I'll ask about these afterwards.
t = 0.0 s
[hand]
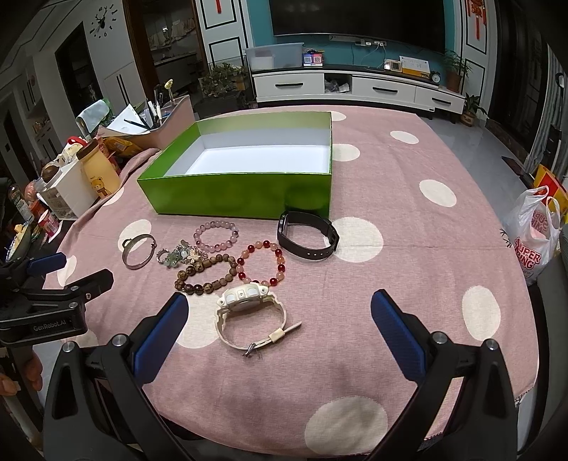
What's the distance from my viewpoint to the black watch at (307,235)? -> 0.261 metres
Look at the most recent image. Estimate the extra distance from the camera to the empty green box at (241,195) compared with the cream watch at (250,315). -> 0.056 metres
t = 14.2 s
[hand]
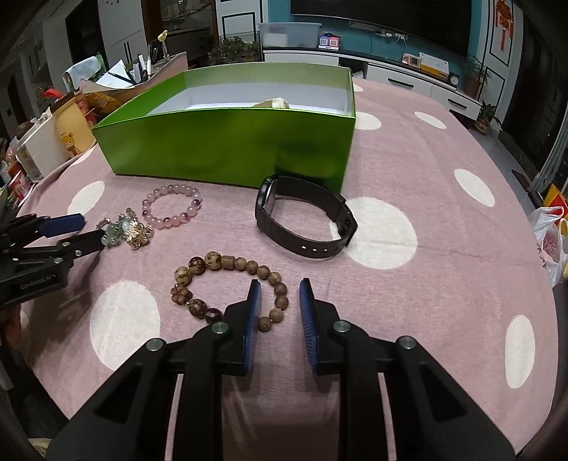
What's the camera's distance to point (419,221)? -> 0.160 metres
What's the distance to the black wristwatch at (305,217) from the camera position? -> 0.165 metres
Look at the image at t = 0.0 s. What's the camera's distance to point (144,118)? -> 0.474 metres
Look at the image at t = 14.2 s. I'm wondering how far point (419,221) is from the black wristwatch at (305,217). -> 0.099 metres
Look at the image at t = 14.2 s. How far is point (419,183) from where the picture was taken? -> 0.190 metres
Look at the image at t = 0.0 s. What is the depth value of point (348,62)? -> 1.547 metres
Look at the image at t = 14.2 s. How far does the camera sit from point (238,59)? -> 1.476 metres
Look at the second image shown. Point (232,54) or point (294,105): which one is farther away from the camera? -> Point (232,54)
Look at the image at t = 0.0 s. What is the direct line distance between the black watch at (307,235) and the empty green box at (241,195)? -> 0.093 metres
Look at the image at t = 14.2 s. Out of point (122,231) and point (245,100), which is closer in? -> Point (122,231)
